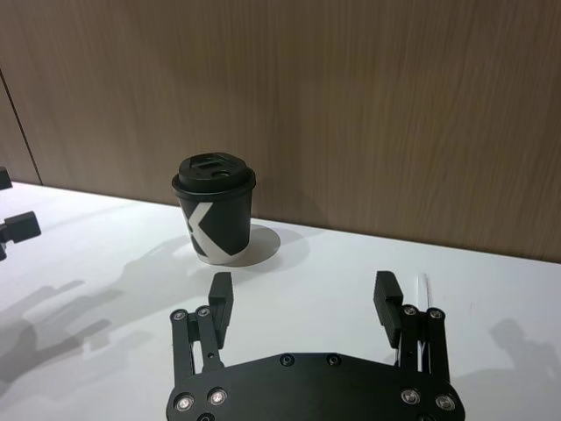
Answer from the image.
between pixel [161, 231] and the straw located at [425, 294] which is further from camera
pixel [161, 231]

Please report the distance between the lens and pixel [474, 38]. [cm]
Close to 31.3cm.

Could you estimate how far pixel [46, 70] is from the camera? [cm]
48.9cm or so.

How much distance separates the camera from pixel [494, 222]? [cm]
That's 38.5cm.

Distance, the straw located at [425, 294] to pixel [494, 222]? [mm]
Best guess: 125mm.

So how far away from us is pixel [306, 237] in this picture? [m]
The depth is 0.441m.

